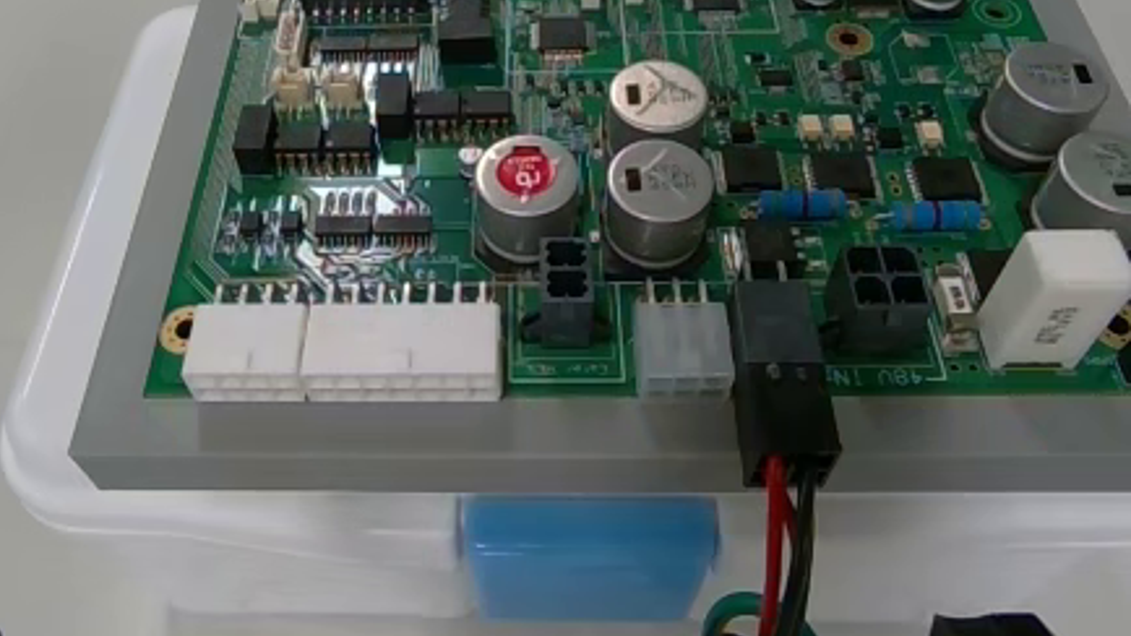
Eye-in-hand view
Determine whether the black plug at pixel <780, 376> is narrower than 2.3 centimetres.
yes
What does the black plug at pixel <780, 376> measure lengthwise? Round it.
3 centimetres
